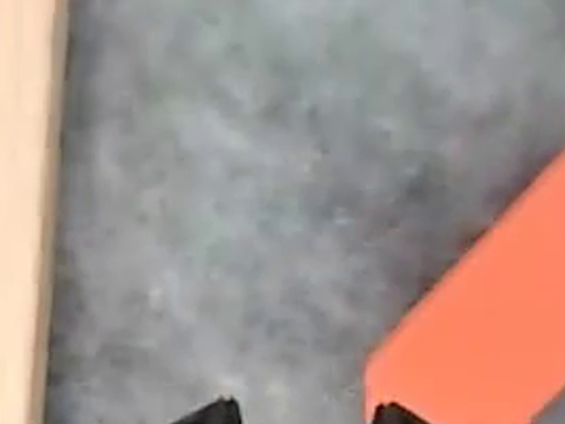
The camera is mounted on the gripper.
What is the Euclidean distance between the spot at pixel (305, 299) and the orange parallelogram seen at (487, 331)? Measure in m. 0.030 metres.
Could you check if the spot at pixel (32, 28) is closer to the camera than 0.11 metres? No.
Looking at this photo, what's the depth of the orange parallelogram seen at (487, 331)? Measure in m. 0.156 metres.
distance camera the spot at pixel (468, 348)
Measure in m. 0.157 metres.
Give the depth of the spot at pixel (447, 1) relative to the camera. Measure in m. 0.155 metres.
